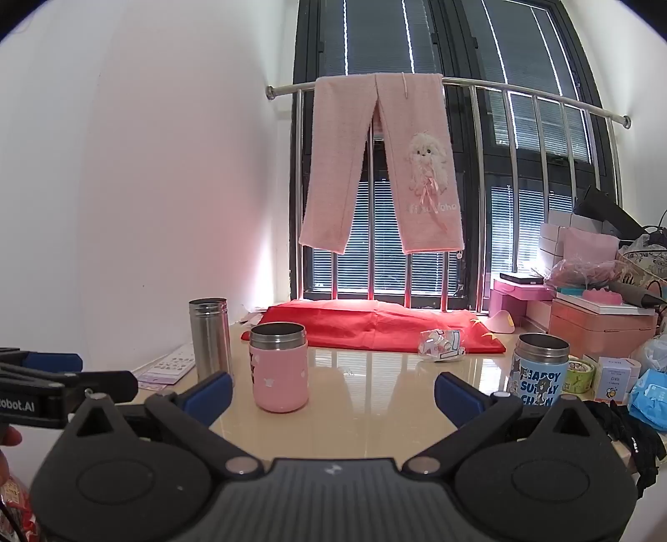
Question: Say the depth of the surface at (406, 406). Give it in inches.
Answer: approximately 17 in

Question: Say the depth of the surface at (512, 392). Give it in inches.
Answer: approximately 14 in

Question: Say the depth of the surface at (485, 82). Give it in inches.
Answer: approximately 34 in

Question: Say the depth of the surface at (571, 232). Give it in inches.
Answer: approximately 28 in

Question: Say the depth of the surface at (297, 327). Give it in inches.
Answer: approximately 18 in

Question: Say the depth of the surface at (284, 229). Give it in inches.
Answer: approximately 48 in

